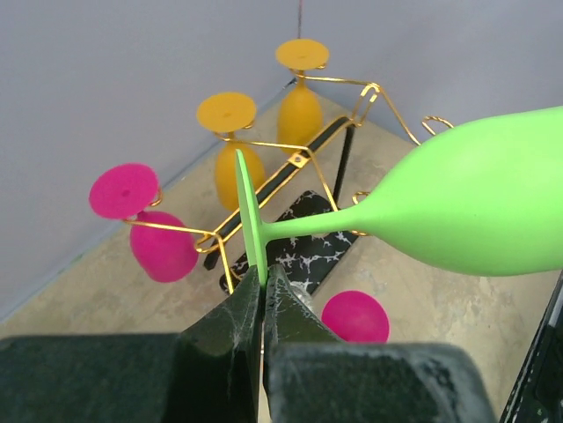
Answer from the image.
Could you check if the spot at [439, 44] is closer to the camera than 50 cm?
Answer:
No.
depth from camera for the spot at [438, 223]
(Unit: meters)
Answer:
0.145 m.
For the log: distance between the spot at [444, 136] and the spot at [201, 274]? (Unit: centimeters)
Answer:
53.4 cm.
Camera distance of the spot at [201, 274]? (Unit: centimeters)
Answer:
61.9 cm.
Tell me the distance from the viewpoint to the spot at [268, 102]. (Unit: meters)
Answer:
0.878 m.
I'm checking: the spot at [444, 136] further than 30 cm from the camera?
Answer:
No.
